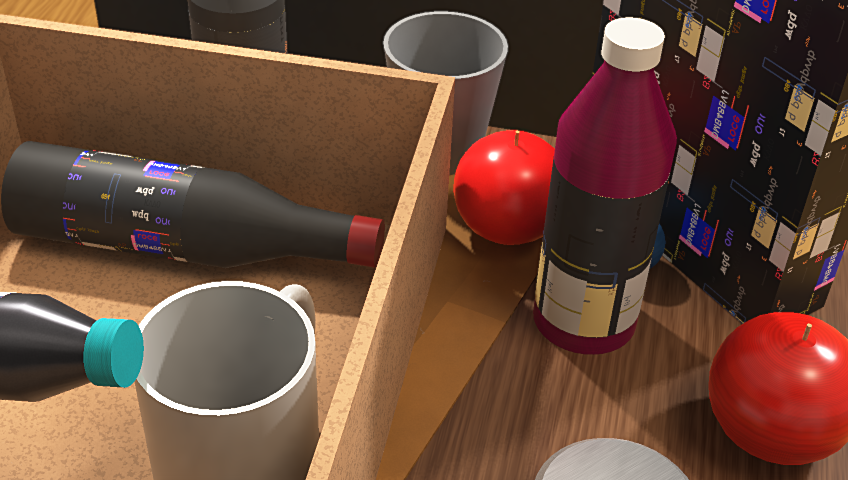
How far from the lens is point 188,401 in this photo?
61.7 centimetres

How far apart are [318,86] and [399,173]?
7.8cm

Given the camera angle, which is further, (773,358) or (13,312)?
(773,358)

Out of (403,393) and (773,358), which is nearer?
(773,358)

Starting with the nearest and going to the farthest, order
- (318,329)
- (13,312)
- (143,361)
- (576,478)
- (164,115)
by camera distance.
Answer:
(13,312) → (143,361) → (576,478) → (318,329) → (164,115)

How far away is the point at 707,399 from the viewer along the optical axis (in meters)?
0.685

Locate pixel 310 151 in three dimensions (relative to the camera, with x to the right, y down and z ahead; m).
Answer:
(-0.072, -0.056, 0.754)

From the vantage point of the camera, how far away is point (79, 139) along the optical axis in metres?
0.786

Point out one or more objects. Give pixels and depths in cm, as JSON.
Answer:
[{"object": "mug", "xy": [230, 370], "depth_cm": 61.7}]

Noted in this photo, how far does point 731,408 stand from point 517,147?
0.215 metres

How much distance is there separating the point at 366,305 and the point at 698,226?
26.6 centimetres

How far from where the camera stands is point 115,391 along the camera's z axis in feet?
2.188

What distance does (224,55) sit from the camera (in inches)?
28.26

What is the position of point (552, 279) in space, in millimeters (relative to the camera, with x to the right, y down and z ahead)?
(75, 23, 686)

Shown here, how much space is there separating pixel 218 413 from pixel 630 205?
249 millimetres

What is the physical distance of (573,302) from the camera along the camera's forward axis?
2.242 ft

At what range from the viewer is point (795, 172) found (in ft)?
2.122

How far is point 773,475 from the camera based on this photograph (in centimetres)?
64.5
